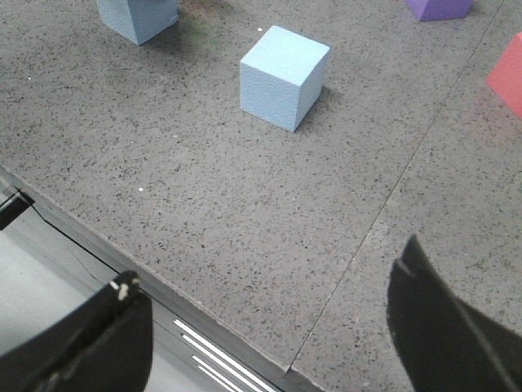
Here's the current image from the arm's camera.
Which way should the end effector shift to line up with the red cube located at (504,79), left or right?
right

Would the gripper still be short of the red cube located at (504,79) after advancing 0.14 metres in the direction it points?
yes

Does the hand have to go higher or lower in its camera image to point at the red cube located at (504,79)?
up

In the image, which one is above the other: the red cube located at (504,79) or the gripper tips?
the red cube located at (504,79)

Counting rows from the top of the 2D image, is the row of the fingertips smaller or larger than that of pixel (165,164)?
larger

